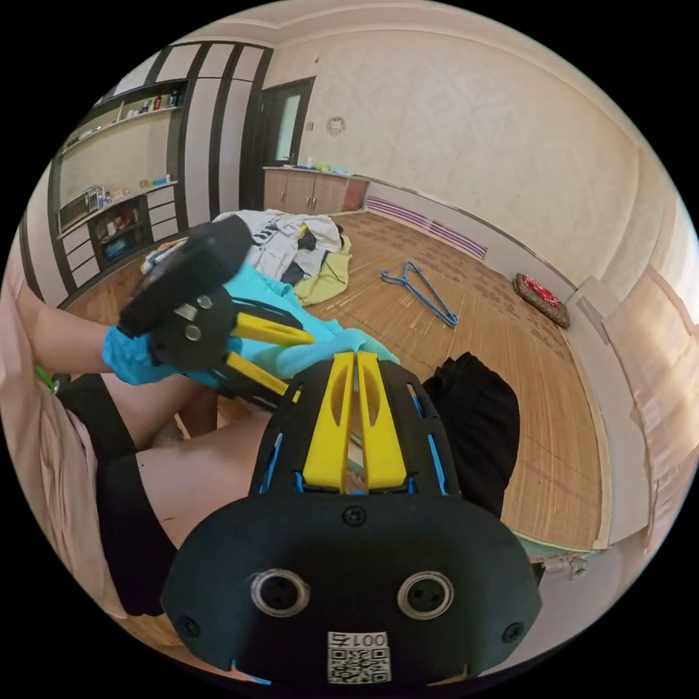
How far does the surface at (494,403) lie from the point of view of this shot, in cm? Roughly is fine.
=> 35cm
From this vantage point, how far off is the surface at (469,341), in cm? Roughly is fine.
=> 62cm
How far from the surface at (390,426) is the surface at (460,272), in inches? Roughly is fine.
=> 53in
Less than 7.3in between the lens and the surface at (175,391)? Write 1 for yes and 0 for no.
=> 0
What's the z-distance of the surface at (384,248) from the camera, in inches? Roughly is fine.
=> 40in
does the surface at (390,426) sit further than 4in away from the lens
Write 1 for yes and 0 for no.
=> 0
